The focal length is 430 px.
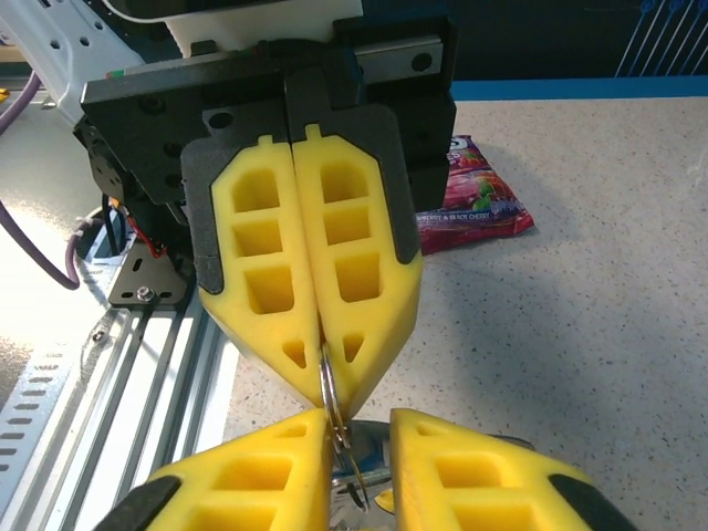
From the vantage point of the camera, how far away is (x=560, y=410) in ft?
1.03

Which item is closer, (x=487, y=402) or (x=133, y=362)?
(x=487, y=402)

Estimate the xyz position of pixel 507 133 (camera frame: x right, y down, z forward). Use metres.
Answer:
(0.189, -0.170, 0.538)

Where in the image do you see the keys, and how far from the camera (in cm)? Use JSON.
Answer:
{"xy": [339, 429], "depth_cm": 9.1}

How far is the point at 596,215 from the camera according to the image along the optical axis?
1.451ft

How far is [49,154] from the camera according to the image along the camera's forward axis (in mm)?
537

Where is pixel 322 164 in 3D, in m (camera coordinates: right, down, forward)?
(-0.008, -0.025, 0.103)

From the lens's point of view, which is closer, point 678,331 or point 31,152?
point 678,331

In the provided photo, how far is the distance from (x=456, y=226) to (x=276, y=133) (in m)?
0.32

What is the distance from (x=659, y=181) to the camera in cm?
47.2

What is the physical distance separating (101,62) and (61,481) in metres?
0.29

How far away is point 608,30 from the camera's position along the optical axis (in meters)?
0.59

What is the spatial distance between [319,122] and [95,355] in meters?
0.34

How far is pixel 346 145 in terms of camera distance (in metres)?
0.10

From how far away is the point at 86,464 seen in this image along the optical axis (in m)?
0.30

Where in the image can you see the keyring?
(329, 377)

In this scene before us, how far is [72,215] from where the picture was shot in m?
0.47

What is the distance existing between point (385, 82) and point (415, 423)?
3.88 inches

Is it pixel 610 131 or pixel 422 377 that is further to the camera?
pixel 610 131
